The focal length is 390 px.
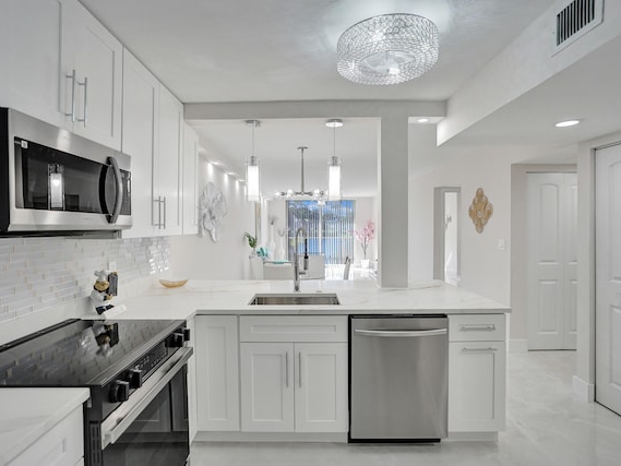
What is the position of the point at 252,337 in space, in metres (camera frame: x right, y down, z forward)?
(-0.35, 0.63, 2.35)

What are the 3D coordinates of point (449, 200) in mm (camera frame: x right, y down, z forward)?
(2666, -632, 7668)

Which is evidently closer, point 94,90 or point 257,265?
point 94,90

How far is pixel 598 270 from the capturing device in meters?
3.05

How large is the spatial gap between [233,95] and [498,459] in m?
2.87

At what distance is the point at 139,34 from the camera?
1939 mm

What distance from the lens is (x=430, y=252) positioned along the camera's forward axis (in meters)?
6.92

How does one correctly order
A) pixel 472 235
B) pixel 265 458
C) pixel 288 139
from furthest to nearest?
pixel 472 235 → pixel 288 139 → pixel 265 458

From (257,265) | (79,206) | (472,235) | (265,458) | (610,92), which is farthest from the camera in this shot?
(257,265)

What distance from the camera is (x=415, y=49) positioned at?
1675 millimetres

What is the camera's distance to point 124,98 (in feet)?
6.56

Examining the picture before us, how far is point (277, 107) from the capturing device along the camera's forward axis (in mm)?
2979

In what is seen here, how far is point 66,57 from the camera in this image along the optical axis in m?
1.50

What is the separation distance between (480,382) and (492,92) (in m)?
1.69

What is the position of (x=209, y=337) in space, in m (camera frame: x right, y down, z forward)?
(-0.61, 0.63, 2.35)

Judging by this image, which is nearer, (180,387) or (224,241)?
(180,387)

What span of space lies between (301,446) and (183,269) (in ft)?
6.80

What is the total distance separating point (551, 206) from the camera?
429 centimetres

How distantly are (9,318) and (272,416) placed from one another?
148cm

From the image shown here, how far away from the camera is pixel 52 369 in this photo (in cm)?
131

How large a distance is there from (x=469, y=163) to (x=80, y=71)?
15.8ft

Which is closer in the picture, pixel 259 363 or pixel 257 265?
pixel 259 363

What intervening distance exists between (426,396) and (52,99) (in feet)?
7.80
